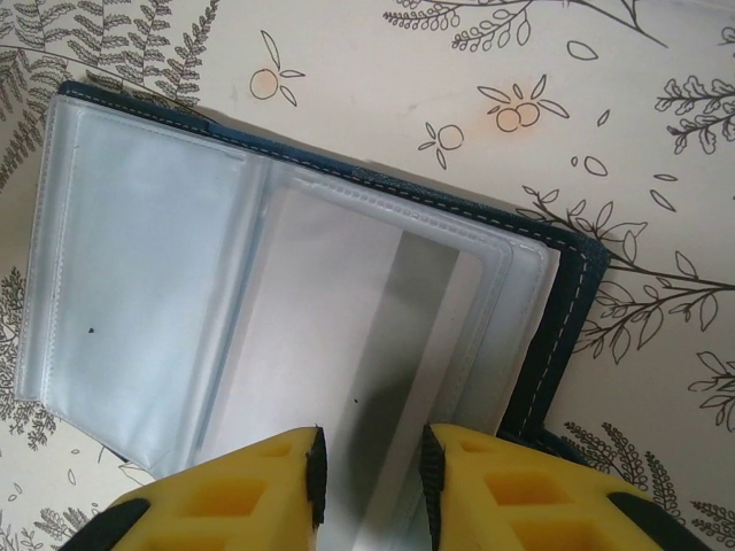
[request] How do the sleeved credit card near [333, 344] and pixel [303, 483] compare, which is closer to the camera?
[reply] pixel [303, 483]
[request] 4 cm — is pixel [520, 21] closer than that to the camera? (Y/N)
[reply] N
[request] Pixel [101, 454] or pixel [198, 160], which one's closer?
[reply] pixel [198, 160]
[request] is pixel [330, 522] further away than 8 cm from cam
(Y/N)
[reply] Y
